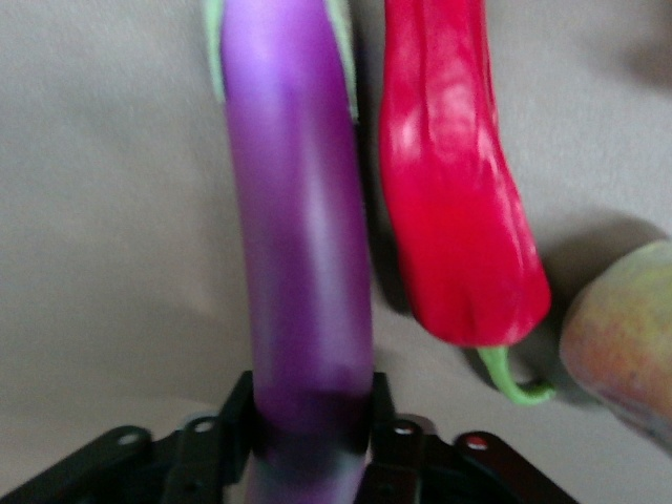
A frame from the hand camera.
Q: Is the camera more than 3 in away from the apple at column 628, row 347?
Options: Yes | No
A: Yes
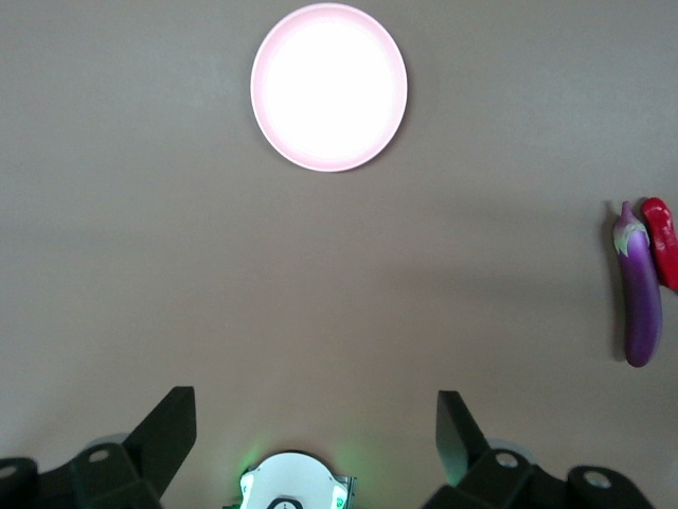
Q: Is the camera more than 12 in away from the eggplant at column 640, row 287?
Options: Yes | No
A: Yes
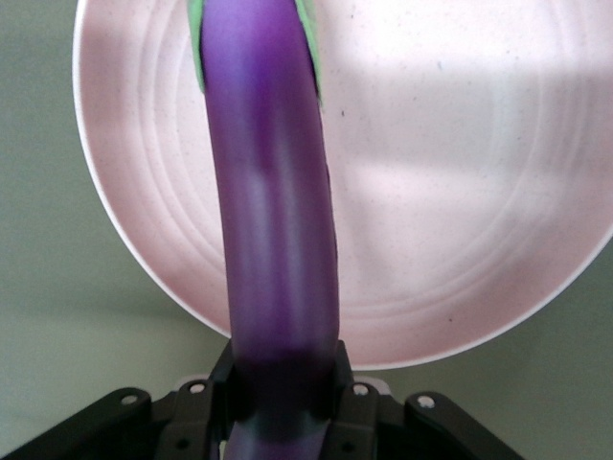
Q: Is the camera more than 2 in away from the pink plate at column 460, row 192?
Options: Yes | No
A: Yes
